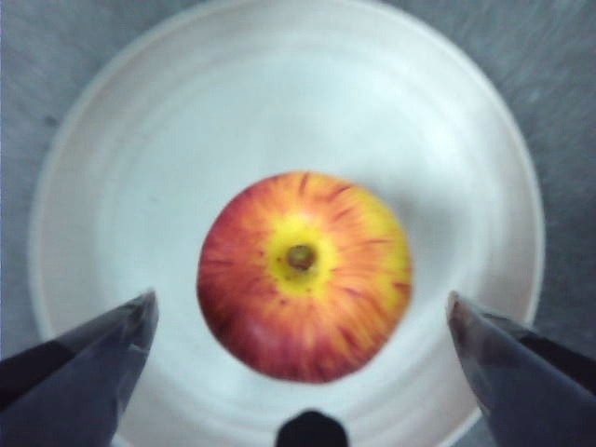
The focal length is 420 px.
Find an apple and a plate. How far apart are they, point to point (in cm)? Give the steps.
Apple: at (303, 274), depth: about 12.0 cm
Plate: at (280, 93), depth: about 20.3 cm
Offset across the image: about 7.8 cm
Depth offset = 20.3 - 12.0 = 8.3 cm
Straight-line distance = sqrt(offset across the image^2 + depth offset^2) = sqrt(7.8^2 + 8.3^2) = 11.4 cm
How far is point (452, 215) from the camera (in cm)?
18.5
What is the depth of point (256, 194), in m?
0.130
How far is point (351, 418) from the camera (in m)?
0.173
